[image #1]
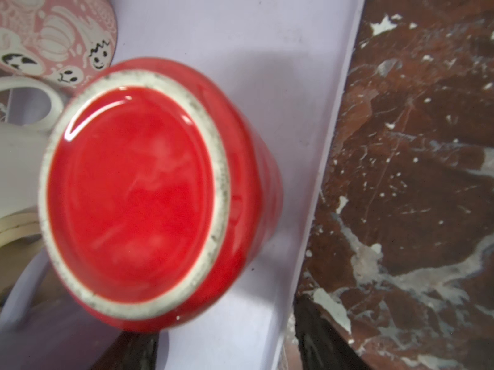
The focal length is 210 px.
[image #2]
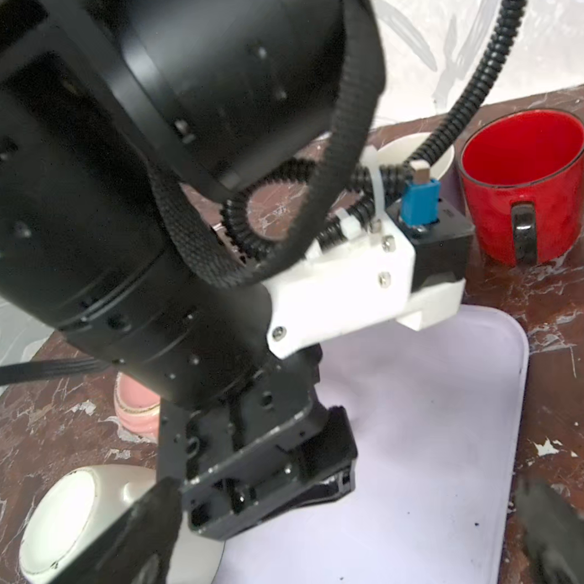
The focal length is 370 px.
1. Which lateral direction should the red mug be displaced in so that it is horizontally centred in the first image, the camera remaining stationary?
Right.
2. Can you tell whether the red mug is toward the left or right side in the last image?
Right.
